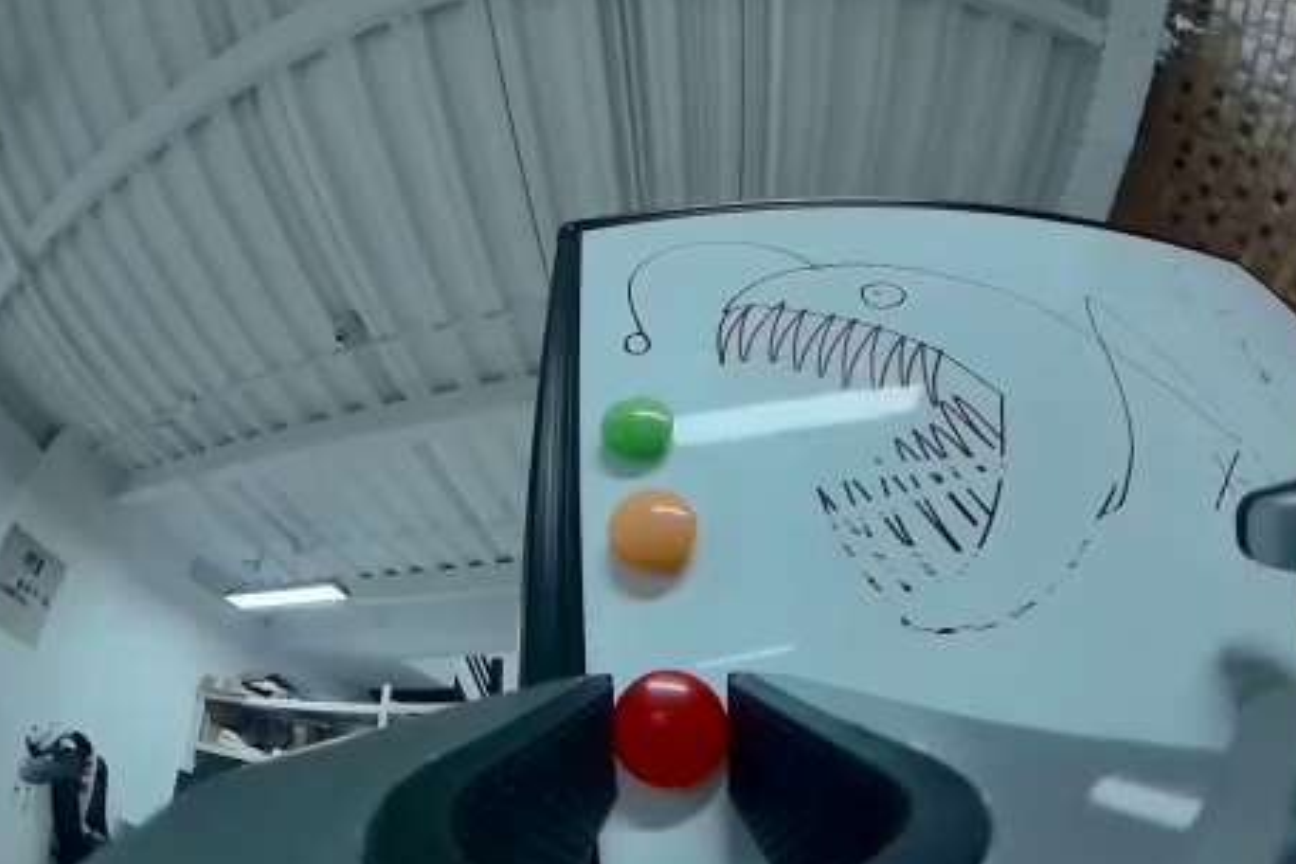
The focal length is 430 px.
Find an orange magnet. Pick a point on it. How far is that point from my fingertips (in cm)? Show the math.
Where the fingertips would meet: pixel (688, 661), depth ≈ 11.0 cm
Orange magnet: pixel (655, 532), depth ≈ 13.7 cm
Forward = object depth - fingertip depth = 13.7 - 11.0 = 2.7 cm
Right of the fingertips ≈ -0.9 cm
Down from the fingertips ≈ -3.1 cm
Total distance = √(forward² + right² + down²) = √(2.7² + (-0.9)² + (-3.1)²) = 4.2 cm
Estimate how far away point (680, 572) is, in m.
0.135
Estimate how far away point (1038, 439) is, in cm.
15.5
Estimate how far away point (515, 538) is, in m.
2.739
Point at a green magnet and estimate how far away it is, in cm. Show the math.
Pixel: (635, 430)
Opposite edges: (601, 427), (672, 427)
Span in the image = 672 - 601 = 71 px
Actual span ≈ 2.8 cm
Distance = focal length × actual span / span in the image = 430 × 2.8 / 71 = 17.0 cm
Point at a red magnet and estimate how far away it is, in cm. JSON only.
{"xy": [672, 726], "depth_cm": 9.9}
